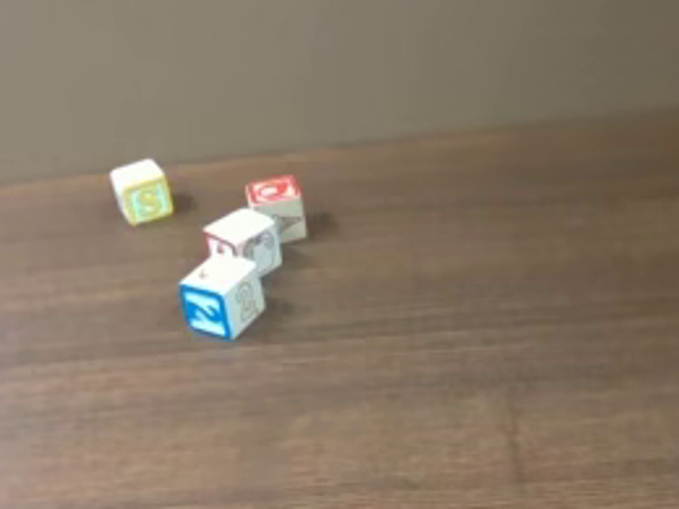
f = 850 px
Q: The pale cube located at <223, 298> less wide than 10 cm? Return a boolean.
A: true
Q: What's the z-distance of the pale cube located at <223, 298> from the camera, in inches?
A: 16.8 in.
